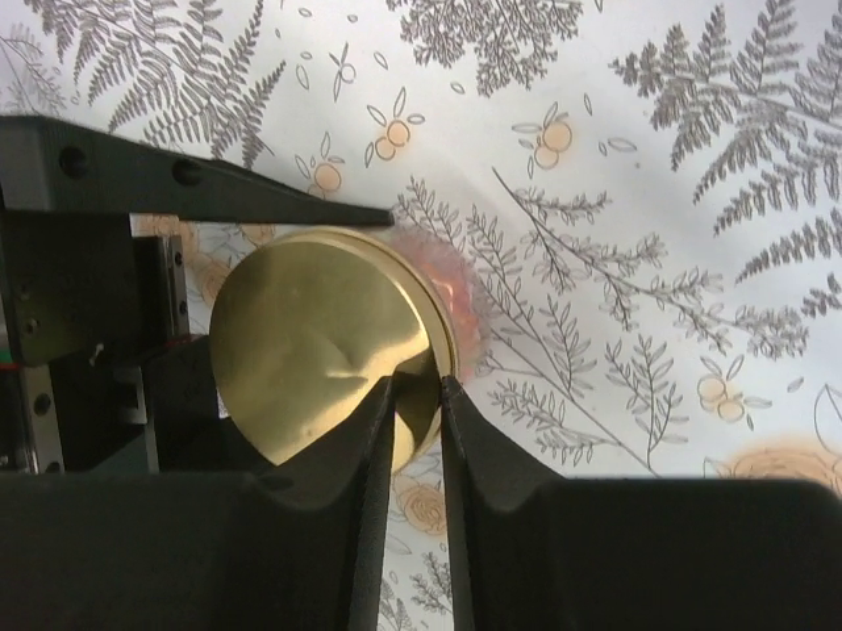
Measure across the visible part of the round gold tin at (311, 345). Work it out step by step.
True span ≈ 8.1 cm
Endpoints: (210, 340), (456, 354)
Span in the image = √((456 − 210)² + (354 − 340)²) = 246 px
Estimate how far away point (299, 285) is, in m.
0.15
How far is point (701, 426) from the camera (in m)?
0.19
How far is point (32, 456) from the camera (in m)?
0.14
